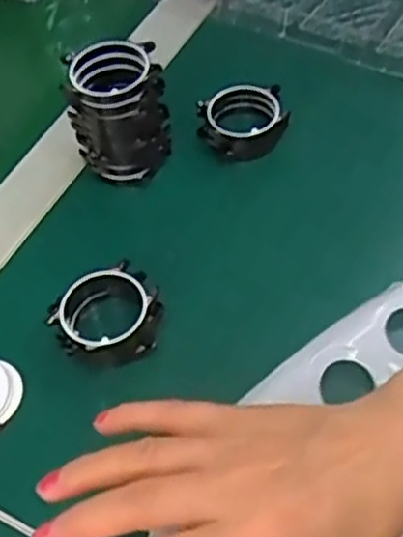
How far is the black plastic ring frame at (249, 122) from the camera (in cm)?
45.9
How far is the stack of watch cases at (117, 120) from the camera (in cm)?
42.9
